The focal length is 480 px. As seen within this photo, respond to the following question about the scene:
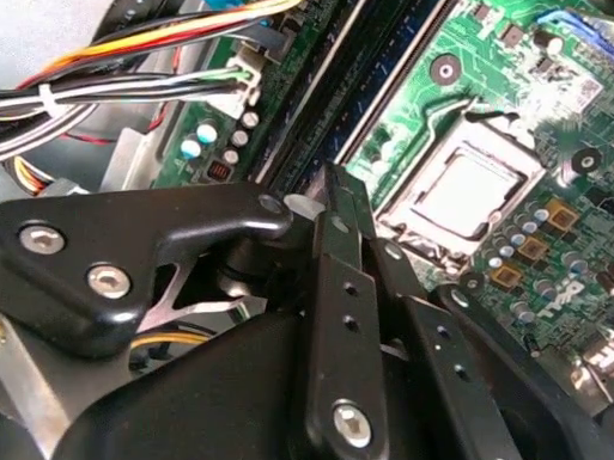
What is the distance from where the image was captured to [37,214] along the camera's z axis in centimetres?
8.0

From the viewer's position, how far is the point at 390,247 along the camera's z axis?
13.2 cm

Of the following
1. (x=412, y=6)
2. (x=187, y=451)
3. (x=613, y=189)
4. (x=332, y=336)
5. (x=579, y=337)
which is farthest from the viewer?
(x=579, y=337)

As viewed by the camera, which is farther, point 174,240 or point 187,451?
point 174,240

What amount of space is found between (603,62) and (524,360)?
0.13 metres

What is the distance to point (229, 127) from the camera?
0.622 feet

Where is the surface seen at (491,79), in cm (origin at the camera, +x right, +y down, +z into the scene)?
(7.1, -5.8, 18.1)

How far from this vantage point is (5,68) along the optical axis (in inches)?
7.60

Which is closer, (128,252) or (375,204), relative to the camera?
(128,252)

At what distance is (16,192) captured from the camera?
0.613 ft

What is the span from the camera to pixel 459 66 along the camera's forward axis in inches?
7.01

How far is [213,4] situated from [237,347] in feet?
0.34

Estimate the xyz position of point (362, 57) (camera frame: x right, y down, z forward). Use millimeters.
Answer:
(19, -61, 167)

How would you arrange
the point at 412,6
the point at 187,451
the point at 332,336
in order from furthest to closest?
the point at 412,6, the point at 332,336, the point at 187,451

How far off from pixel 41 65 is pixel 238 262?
145 mm

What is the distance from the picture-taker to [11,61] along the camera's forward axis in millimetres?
192

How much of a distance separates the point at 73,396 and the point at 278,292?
0.05 meters

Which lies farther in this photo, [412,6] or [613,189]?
[613,189]

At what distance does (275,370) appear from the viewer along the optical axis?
0.08m

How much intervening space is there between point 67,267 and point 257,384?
35mm

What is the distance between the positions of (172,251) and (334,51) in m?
0.10

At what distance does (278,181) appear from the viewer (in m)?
0.19

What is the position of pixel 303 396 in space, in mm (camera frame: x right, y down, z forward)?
(-1, 24, 69)
